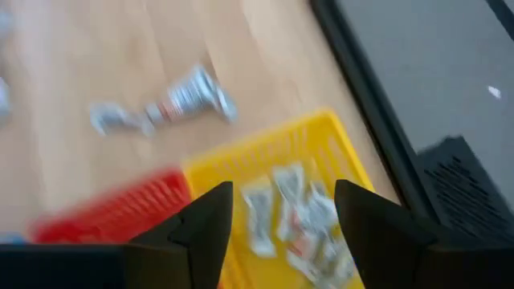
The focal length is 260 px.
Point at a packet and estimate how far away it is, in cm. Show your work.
Position in the image: (258, 191)
Endpoints: (256, 180), (260, 256)
Size in the image = sqrt((260 - 256)^2 + (256 - 180)^2) = 76 px
Physical size: about 6.0 cm
Distance = focal length * physical size / size in the image = 260 * 6.0 / 76 = 20.5 cm
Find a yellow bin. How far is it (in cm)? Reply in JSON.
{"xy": [311, 141], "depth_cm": 20.4}
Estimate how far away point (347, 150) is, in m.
0.172
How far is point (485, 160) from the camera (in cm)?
102.4
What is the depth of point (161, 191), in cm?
19.0
